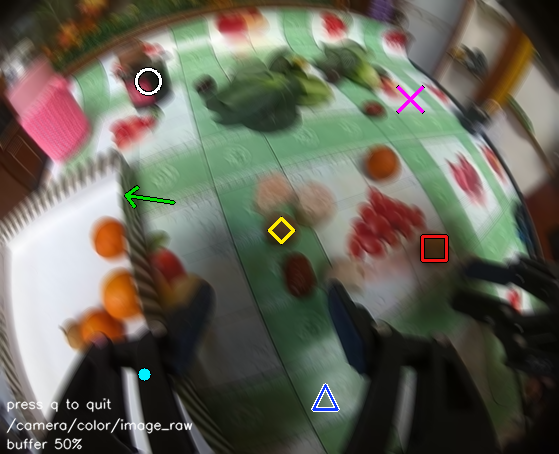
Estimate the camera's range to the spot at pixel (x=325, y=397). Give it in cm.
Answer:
11.2
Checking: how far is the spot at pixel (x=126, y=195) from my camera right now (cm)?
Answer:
13.1
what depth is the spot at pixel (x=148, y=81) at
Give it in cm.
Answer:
17.5
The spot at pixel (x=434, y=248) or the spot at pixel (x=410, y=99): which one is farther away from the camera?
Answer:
spot at pixel (x=410, y=99)
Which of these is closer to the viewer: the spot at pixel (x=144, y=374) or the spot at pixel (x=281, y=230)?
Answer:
spot at pixel (x=144, y=374)
